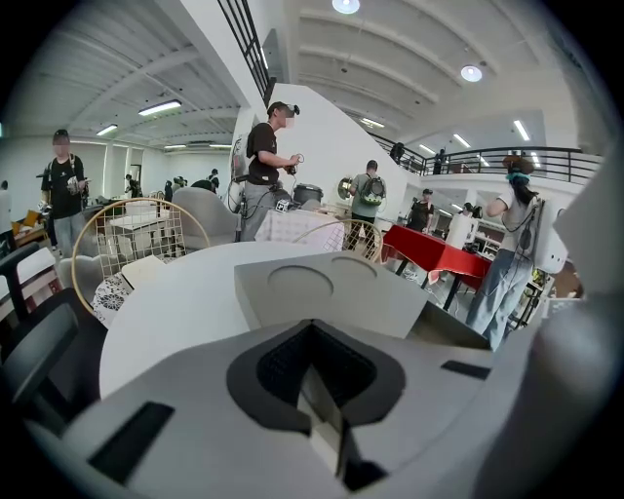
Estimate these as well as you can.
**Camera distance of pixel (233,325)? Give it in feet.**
0.5 feet

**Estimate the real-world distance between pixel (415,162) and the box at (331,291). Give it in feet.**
23.7 feet

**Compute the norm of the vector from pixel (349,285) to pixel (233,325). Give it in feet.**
0.5 feet

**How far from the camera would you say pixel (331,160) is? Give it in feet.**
10.3 feet

